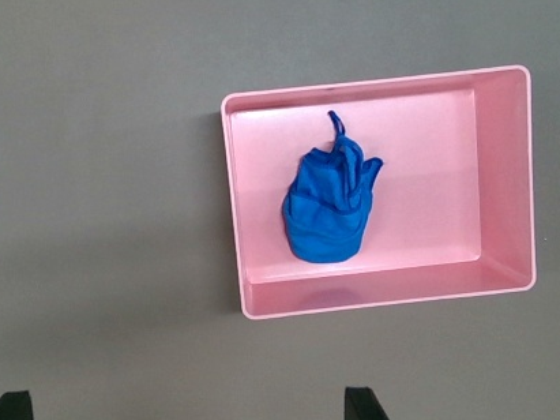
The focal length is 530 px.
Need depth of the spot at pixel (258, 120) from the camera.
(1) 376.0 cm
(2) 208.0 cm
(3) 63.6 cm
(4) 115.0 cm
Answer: (3)
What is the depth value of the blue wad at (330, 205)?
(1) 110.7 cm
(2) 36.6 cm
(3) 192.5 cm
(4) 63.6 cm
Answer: (4)
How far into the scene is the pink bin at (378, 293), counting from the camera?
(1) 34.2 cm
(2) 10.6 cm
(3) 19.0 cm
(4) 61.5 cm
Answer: (4)
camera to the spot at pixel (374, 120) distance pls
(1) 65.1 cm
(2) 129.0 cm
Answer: (1)
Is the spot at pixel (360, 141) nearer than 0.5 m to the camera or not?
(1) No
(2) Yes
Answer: (1)
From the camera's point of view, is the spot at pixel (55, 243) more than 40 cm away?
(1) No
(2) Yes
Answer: (2)
